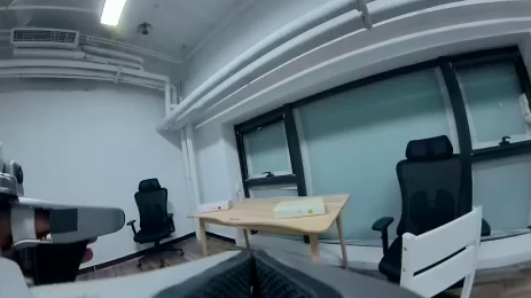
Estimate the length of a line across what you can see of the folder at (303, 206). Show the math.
True span: about 32.9 cm
Endpoints: (273, 211), (324, 204)
Apparent span = sqrt((324 - 273)^2 + (211 - 204)^2) = 51 px
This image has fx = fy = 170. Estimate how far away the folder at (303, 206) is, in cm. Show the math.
Depth = focal length * true span / apparent span = 170 * 32.9 / 51 = 109.7 cm
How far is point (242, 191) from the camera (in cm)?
260.9
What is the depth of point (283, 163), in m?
2.24
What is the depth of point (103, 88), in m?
2.14
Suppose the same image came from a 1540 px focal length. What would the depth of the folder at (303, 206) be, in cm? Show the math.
Depth = focal length * true span / apparent span = 1540 * 32.9 / 51 = 993.5 cm
